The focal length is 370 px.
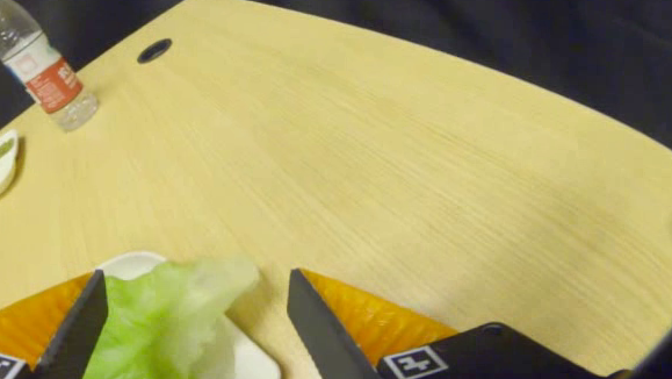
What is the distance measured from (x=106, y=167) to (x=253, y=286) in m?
0.213

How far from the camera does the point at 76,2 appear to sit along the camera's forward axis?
19.64 inches

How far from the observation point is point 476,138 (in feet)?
0.702

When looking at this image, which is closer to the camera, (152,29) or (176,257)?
(176,257)

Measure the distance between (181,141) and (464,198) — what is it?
229mm

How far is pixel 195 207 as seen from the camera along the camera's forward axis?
0.794 feet

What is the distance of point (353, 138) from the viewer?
243 millimetres

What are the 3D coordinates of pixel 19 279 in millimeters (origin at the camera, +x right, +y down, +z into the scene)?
(-250, 109, 226)

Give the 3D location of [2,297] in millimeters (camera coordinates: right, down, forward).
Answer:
(-262, 131, 215)

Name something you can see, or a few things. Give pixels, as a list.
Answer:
- water bottle (31,55)
- leafy greens (157,348)

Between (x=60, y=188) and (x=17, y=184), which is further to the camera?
(x=17, y=184)

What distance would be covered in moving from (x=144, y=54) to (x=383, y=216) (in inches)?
17.20

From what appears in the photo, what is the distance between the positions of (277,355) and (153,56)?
1.458ft

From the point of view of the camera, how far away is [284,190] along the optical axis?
0.765 feet

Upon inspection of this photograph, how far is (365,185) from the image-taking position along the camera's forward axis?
0.718 ft

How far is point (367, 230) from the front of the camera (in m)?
0.200

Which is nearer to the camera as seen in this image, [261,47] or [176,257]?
[176,257]

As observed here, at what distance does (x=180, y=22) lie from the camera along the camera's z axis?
472 millimetres
